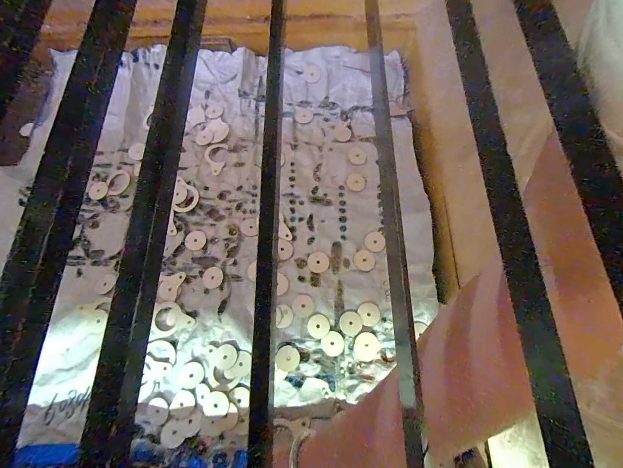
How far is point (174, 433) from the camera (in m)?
0.351
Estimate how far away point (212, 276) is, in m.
0.405
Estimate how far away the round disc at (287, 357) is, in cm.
37.3
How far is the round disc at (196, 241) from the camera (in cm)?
43.2
